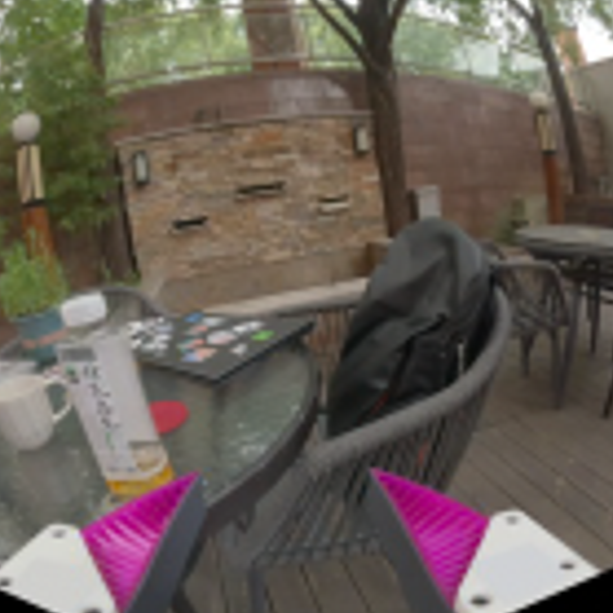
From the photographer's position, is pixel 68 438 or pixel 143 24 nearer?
pixel 68 438

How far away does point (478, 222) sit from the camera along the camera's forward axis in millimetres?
4408

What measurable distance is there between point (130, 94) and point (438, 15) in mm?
3796

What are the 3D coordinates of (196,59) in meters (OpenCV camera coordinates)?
(-1.023, -2.416, 3.058)

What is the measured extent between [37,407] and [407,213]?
158.59 inches

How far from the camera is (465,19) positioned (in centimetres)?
365.4

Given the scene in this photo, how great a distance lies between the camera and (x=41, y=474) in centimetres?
33.1

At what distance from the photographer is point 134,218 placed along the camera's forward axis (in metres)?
3.25

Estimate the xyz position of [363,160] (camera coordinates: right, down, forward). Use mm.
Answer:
(604, -1508, 3769)

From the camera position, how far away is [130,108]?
2995 mm

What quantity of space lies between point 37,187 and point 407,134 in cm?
362.7

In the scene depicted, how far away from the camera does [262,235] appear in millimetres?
3667

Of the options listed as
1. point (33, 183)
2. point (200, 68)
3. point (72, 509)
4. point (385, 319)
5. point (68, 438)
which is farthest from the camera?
point (200, 68)

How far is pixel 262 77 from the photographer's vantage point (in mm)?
3296

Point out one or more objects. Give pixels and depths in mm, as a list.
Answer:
- cup (24, 407): 368 mm

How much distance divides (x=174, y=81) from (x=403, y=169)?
247.1 cm

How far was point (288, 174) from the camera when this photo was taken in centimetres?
358.4

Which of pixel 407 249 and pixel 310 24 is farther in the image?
pixel 310 24
